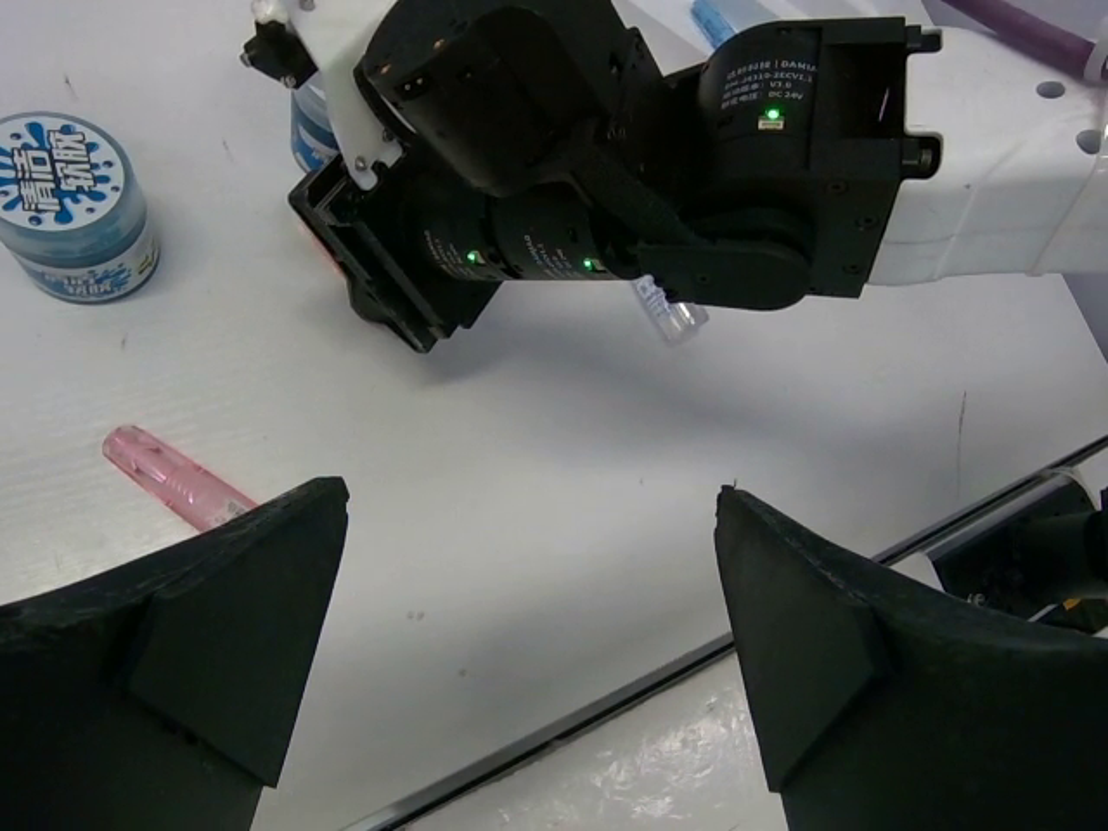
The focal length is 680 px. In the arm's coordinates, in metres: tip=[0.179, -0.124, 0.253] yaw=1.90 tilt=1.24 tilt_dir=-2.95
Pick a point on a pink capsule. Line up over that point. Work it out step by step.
Pink capsule: pixel (170, 492)
Where the gripper would land: (378, 588)
Error right in the picture ≈ -0.108 m
Error up in the picture ≈ 0.041 m
Picture right, in the arm's axes = (cos(yaw), sin(yaw)) = (cos(1.90), sin(1.90)) = (-0.323, 0.946)
Picture up, in the arm's axes = (-sin(yaw), cos(yaw)) = (-0.946, -0.323)
Move = error right * picture right + error up * picture up = -0.108 * (-0.323, 0.946) + 0.041 * (-0.946, -0.323) = (-0.004, -0.115) m
Goal = tip + move = (0.179, -0.124) + (-0.004, -0.115) = (0.175, -0.239) m
Length of the move = sqrt((-0.004)^2 + (-0.115)^2) = 0.115 m
Lined up already (within 0.02 m)? 0.115 >= 0.02, so no
